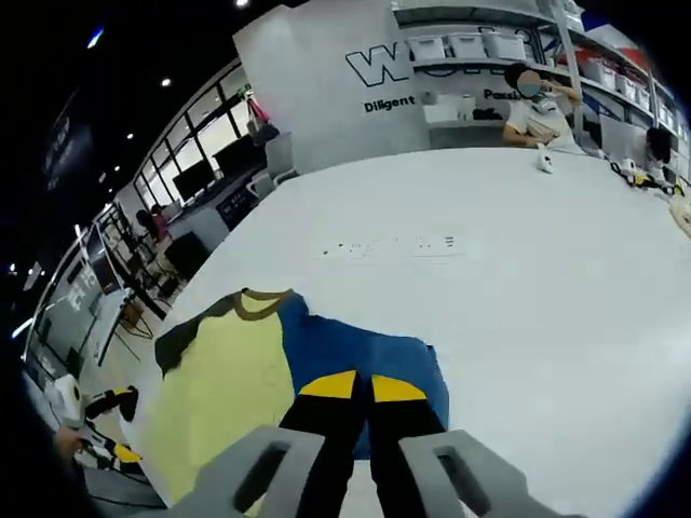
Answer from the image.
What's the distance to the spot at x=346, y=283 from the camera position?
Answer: approximately 0.360 m
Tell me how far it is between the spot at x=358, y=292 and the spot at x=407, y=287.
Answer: approximately 0.072 m
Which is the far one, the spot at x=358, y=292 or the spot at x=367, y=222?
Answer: the spot at x=367, y=222
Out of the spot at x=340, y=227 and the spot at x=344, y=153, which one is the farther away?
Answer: the spot at x=344, y=153
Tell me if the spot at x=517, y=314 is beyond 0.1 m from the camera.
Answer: yes
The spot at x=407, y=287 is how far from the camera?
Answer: approximately 0.315 m
